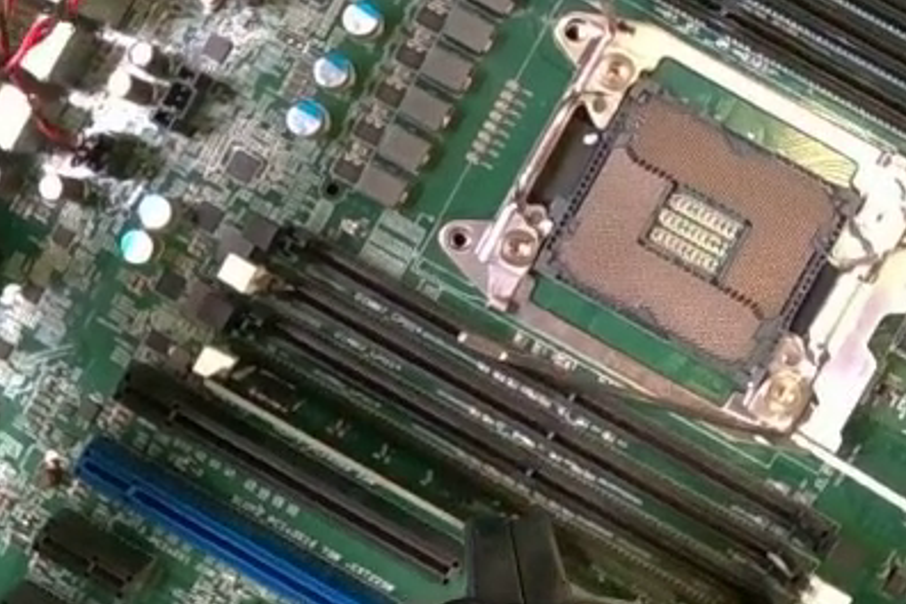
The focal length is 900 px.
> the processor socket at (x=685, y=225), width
About 0.087 meters
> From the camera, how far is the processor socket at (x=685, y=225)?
About 0.212 meters
